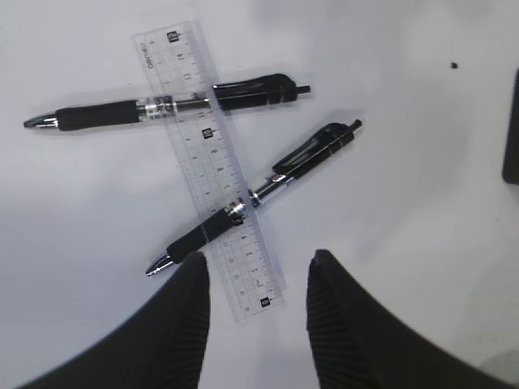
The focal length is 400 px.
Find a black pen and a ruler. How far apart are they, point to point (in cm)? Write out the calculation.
Black pen: pixel (334, 135), depth ~ 22.5 cm
Ruler: pixel (172, 58), depth ~ 20.5 cm
Offset across the image ~ 9.5 cm
Depth offset = 22.5 - 20.5 = 2.0 cm
Straight-line distance = sqrt(offset across the image**2 + depth offset**2) = sqrt(9.5**2 + 2.0**2) = 9.7 cm
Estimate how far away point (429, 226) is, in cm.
25.5
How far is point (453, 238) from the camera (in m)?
0.259
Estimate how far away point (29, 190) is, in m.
0.204
